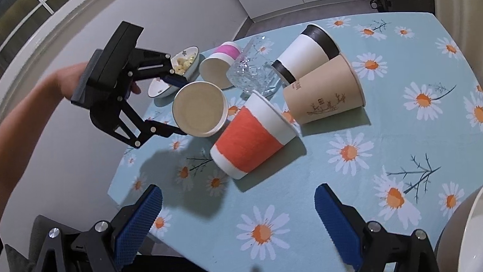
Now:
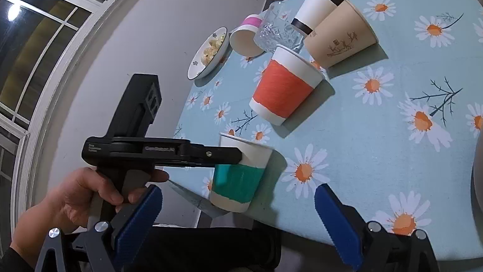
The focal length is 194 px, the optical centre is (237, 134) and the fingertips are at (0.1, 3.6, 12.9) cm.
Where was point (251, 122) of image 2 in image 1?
[209, 164]
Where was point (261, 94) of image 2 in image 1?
[226, 146]
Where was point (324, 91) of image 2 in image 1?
[294, 149]
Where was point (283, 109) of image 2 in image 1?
[248, 164]
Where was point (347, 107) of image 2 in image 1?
[318, 172]
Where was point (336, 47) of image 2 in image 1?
[319, 106]
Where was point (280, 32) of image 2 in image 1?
[257, 72]
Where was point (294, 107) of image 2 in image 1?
[259, 162]
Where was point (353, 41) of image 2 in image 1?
[339, 103]
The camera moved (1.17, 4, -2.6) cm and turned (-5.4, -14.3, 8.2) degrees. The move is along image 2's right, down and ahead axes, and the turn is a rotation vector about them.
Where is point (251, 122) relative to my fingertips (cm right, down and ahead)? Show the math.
Same point in image 1: (209, 164)
Lens distortion: small
With the camera's turn undone = (209, 164) rotated by (5.4, 14.3, -8.2) degrees = (261, 146)
Disparity in y = 146 - 122 = 24 px
Pixels from centre = 146 - 134 = 12 px
Depth = (focal length * move down - pixels from centre * move ahead) / disparity = (194 * 4 - 12 * (-2.6)) / 24 = (776 - (-31.2)) / 24 = 807.2 / 24 = 33.6 cm
Right of the camera ~ 2.6 cm
Down from the camera ~ -2.1 cm
Offset = (right, down, depth) - fingertips = (2.6, -2.1, 33.6) - (0.1, 3.6, 12.9) = (2.5, -5.7, 20.7) cm
Between the fingers? no
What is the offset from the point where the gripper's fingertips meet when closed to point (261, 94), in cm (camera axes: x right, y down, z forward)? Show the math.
Same point in image 1: (226, 146)
Lens distortion: small
With the camera's turn undone = (226, 146) rotated by (5.4, 14.3, -8.2) degrees = (275, 126)
Disparity in y = 126 - 94 = 32 px
Pixels from centre = 126 - 134 = -8 px
Depth = (focal length * move down - pixels from centre * move ahead) / disparity = (194 * 4 - (-8) * (-2.6)) / 32 = (776 - 20.8) / 32 = 755.2 / 32 = 23.6 cm
Right of the camera = (x - centre x) * depth / focal length = (261 - 237) * 23.6 / 194 = 2.9 cm
Down from the camera = (y - centre y) * depth / focal length = (94 - 134) * 23.6 / 194 = -4.9 cm
Offset = (right, down, depth) - fingertips = (2.9, -4.9, 23.6) - (0.1, 3.6, 12.9) = (2.8, -8.5, 10.7) cm
Between the fingers? no
